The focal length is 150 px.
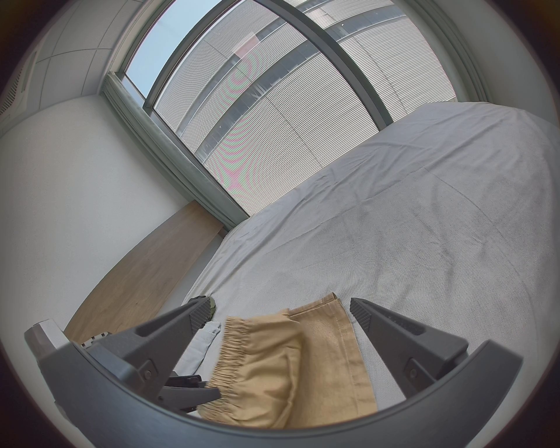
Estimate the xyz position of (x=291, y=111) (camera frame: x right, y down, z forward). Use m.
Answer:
(0.082, -0.808, 0.934)

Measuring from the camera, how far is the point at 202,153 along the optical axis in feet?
3.976

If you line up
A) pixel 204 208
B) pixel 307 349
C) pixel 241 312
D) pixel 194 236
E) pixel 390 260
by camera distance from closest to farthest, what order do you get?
pixel 307 349 < pixel 390 260 < pixel 241 312 < pixel 194 236 < pixel 204 208

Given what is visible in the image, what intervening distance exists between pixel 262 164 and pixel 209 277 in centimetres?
91.7

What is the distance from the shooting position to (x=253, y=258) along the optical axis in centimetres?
61.3

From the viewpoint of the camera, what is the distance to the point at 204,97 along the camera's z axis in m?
0.949

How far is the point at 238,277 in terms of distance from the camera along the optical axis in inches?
22.59

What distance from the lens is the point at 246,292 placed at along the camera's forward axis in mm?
457

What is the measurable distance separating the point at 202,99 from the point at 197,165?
0.592 meters

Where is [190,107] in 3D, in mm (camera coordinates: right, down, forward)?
(-782, -1023, 1005)

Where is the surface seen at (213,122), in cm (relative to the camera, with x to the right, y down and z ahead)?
(-55.6, -85.3, 105.7)

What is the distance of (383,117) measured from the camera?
74.3 centimetres

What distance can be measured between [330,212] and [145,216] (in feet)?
4.334

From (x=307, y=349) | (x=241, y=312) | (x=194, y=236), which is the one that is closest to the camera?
(x=307, y=349)

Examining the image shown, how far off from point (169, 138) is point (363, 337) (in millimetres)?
1687

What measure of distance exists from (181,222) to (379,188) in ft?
4.399

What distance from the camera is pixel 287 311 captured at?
0.911 feet

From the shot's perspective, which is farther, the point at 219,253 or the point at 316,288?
the point at 219,253

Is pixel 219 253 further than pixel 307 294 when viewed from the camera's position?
Yes

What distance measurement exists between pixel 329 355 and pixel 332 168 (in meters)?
0.878

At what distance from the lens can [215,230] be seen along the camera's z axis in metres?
1.357

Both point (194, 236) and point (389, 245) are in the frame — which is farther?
point (194, 236)

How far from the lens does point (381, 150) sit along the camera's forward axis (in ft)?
1.807
